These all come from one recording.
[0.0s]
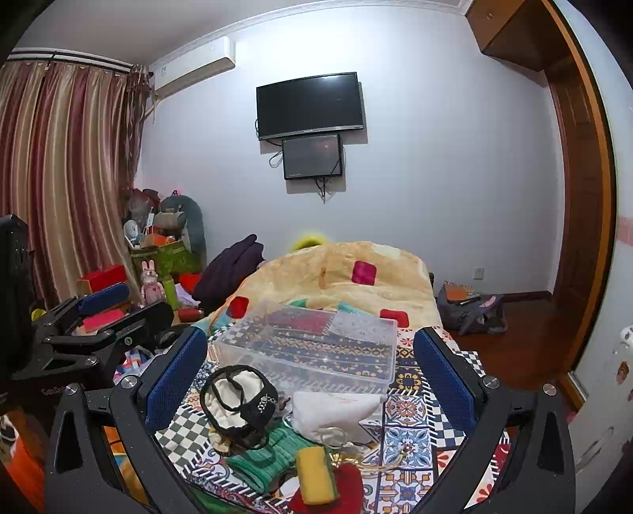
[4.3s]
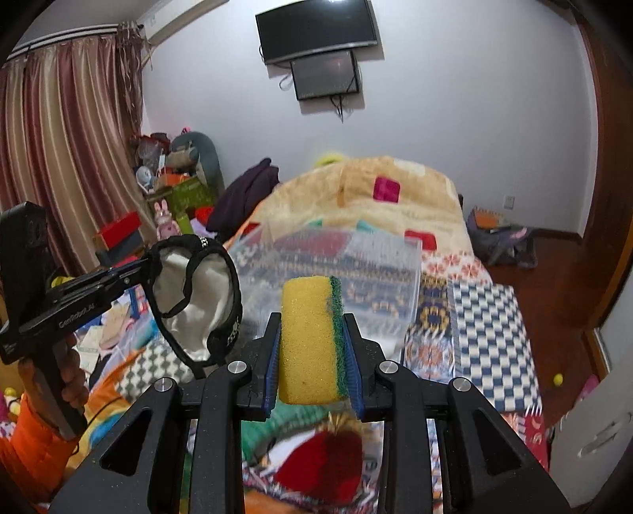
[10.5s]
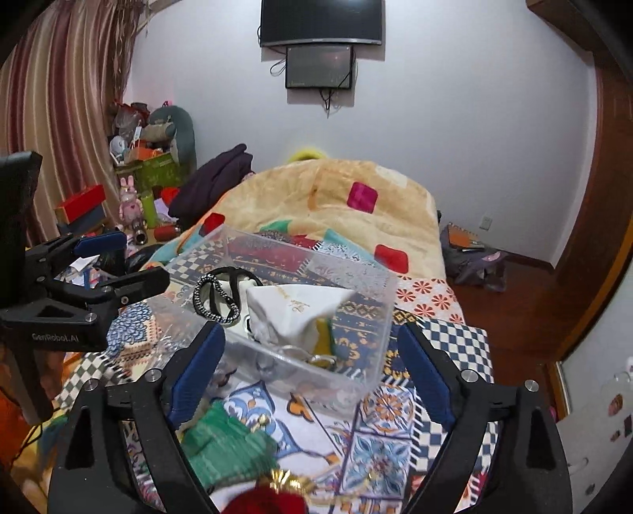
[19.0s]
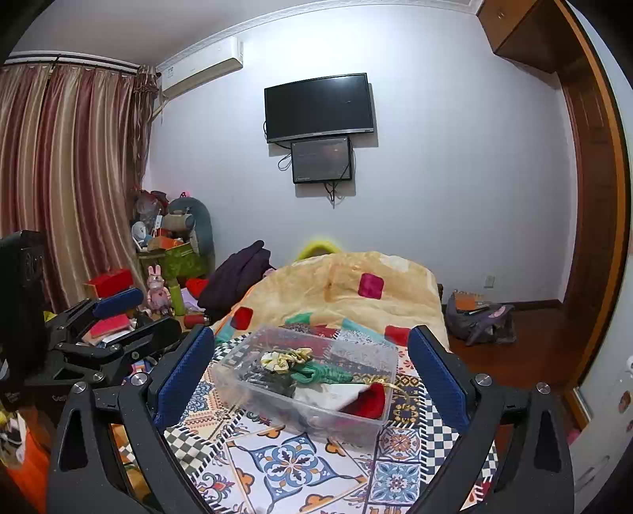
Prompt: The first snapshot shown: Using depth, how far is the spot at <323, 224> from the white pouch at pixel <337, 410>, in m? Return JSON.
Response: {"estimate_m": 1.535}

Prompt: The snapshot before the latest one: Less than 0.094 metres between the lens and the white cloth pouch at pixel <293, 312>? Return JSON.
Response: {"estimate": false}

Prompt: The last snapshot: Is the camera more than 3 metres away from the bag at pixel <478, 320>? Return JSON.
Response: {"estimate": false}

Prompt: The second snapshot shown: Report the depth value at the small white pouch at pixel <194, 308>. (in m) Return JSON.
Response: {"estimate_m": 0.197}

